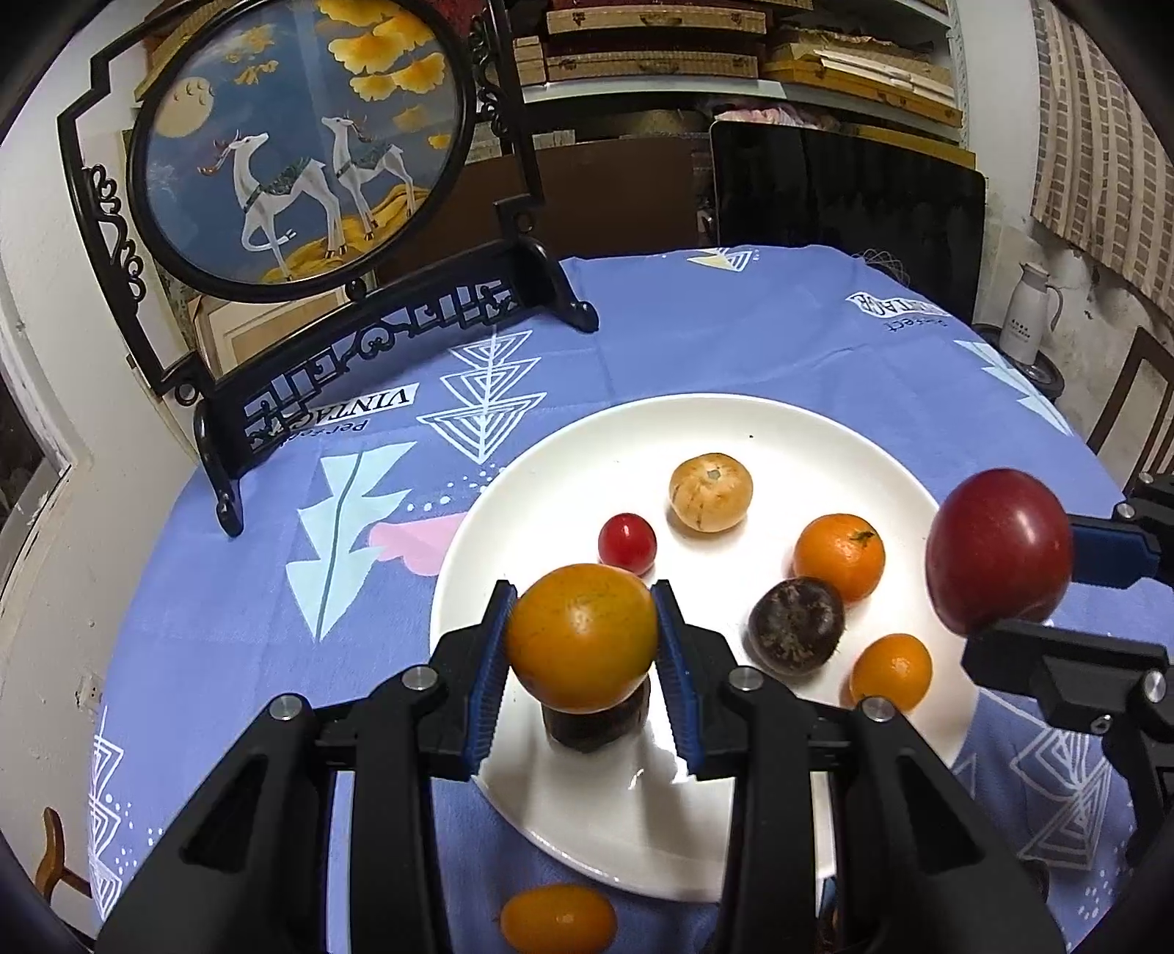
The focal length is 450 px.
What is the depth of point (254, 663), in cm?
20.4
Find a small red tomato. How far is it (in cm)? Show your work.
Location: (626, 544)
Edge pixels: (600, 532), (656, 552)
Size in the image = sqrt((656 - 600)**2 + (552 - 532)**2) = 59 px
Actual size ~ 2.7 cm
Distance from the camera = focal length * actual size / size in the image = 450 * 2.7 / 59 = 20.6 cm
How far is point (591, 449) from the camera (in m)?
0.254
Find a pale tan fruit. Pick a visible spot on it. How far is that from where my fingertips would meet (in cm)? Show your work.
Where the fingertips would meet: at (580, 600), depth ~ 13.1 cm
Pale tan fruit: at (711, 492), depth ~ 20.6 cm
Forward = object depth - fingertip depth = 20.6 - 13.1 = 7.5 cm
Right of the fingertips ~ 6.1 cm
Down from the fingertips ~ -3.0 cm
Straight-line distance = sqrt(forward**2 + right**2 + down**2) = sqrt(7.5**2 + 6.1**2 + (-3.0)**2) = 10.1 cm
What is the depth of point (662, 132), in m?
0.864
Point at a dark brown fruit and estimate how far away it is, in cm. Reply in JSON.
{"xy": [797, 626], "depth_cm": 15.7}
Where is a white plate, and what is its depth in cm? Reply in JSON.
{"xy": [558, 470], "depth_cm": 24.6}
